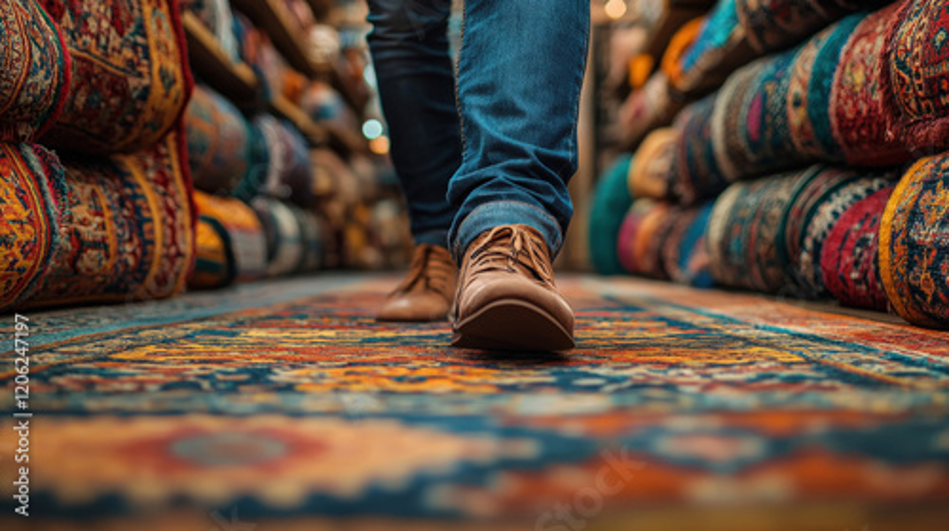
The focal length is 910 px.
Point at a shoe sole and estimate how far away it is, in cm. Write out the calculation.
Position in the image: (513, 329)
Opposite edges: (456, 327), (572, 334)
Size in pixels = √((572 - 456)² + (334 - 327)²) = 116 px
Actual size ≈ 9.5 cm
Depth = focal length · actual size / size in pixels = 910 · 9.5 / 116 = 74.5 cm
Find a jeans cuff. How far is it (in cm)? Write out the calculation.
Position in the image: (505, 219)
Opposite edges: (458, 228), (557, 222)
Size in pixels = √((557 - 458)² + (228 - 222)²) = 99 px
Actual size ≈ 9.2 cm
Depth = focal length · actual size / size in pixels = 910 · 9.2 / 99 = 84.6 cm
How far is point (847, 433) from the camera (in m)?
0.532
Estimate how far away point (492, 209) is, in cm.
84.5
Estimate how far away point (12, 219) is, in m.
0.980
